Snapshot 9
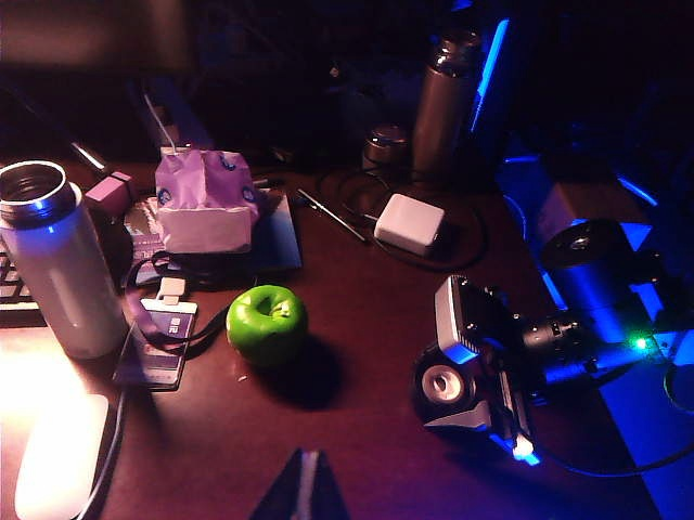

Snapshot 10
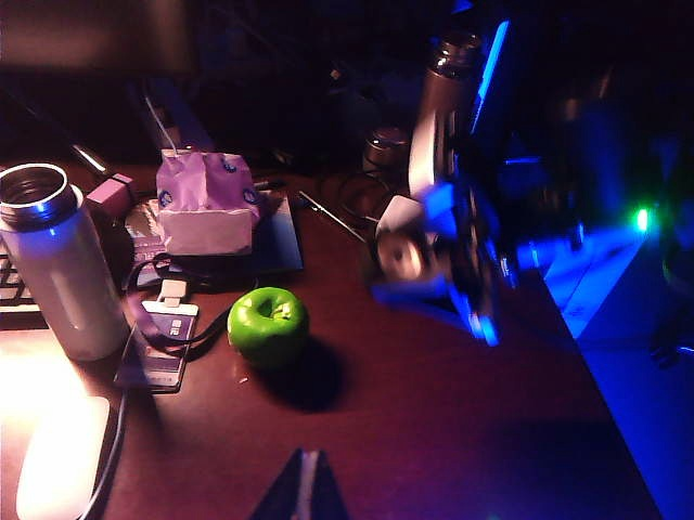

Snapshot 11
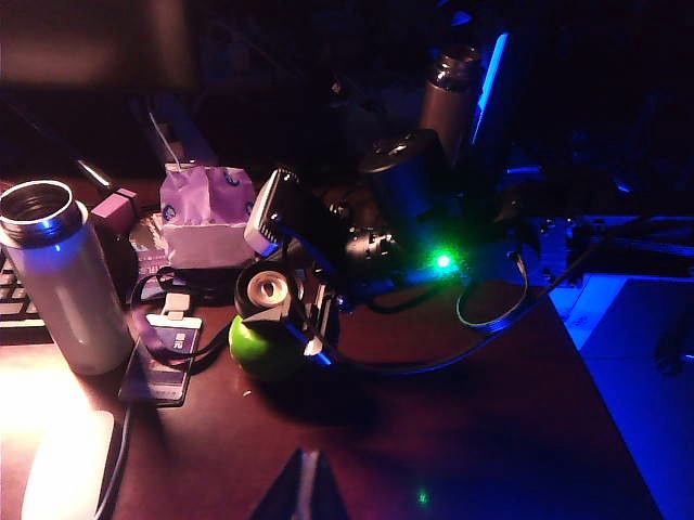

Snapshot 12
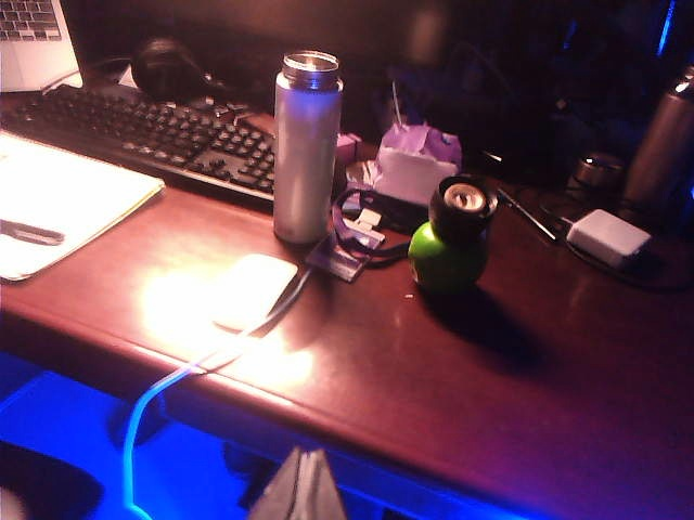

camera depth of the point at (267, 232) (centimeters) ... 59.0
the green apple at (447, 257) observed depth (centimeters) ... 48.9
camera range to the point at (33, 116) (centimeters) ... 70.7
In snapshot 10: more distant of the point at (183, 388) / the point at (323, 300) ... point at (323, 300)
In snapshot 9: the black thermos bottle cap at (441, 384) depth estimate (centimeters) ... 47.1
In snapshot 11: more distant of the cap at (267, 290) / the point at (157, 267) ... point at (157, 267)
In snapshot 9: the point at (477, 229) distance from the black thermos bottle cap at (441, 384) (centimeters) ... 30.1
